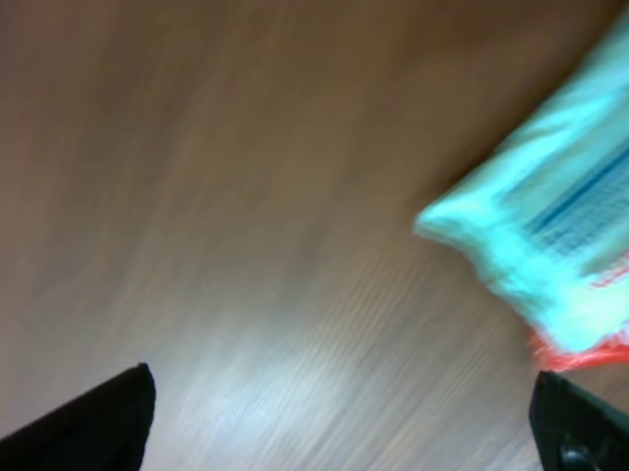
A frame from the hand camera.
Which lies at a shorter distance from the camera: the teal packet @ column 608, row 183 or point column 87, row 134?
teal packet @ column 608, row 183
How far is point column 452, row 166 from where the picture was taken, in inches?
7.1
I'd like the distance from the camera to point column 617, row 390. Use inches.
6.9
